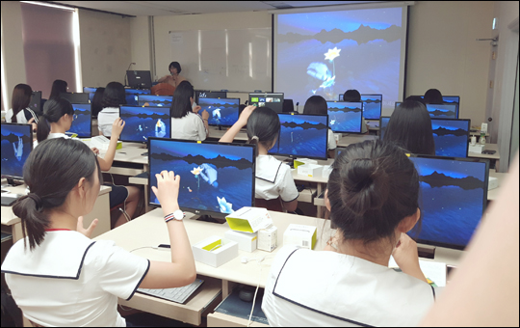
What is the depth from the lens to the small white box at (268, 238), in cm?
174.8
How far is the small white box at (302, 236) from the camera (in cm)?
172.4
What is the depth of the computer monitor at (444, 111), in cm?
441.4
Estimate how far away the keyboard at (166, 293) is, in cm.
155.0
